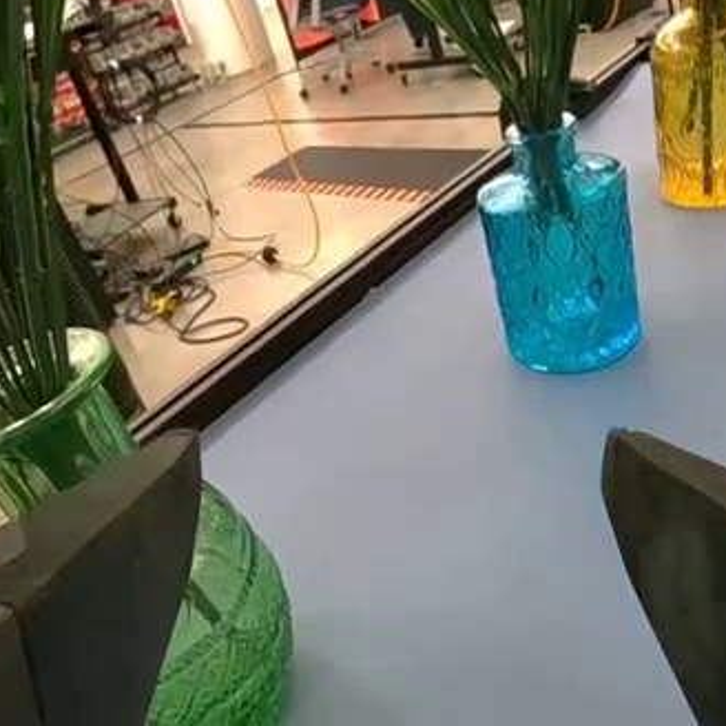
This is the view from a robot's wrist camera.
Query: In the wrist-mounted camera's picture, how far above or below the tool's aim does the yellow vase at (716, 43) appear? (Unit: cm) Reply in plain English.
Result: It's 7.2 cm up.
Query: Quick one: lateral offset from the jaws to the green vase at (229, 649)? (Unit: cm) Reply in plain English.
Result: Maybe 4.1 cm to the left.
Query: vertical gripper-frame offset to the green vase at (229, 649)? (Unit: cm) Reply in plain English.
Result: Jog 9.2 cm down.
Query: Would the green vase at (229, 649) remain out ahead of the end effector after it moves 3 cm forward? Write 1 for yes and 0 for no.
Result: 1
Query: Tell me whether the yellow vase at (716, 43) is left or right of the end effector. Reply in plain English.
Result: Right, no doubt.
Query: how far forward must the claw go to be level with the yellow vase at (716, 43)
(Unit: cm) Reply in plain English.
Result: 31.2 cm.
